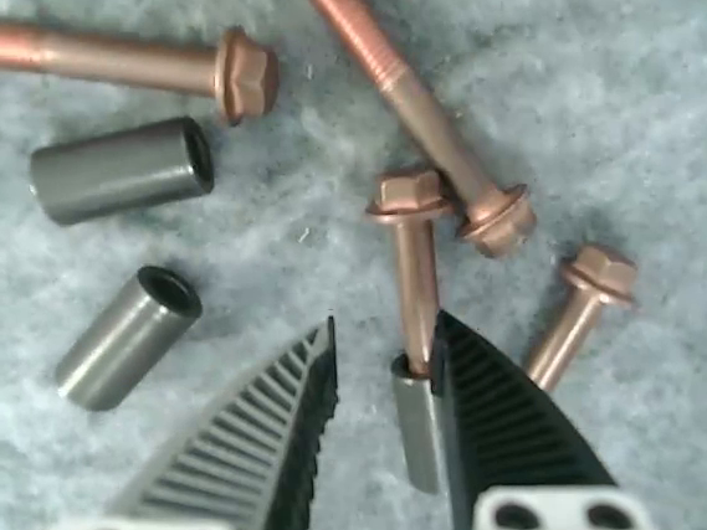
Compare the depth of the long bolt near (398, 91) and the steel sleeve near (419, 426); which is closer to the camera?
The long bolt.

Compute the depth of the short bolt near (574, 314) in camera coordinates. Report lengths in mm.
137 mm.

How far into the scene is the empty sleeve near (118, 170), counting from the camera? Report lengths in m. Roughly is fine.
0.12 m.

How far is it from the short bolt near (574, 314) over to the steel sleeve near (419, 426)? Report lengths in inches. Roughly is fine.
2 in.

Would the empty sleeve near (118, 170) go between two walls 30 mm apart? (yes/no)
Yes.

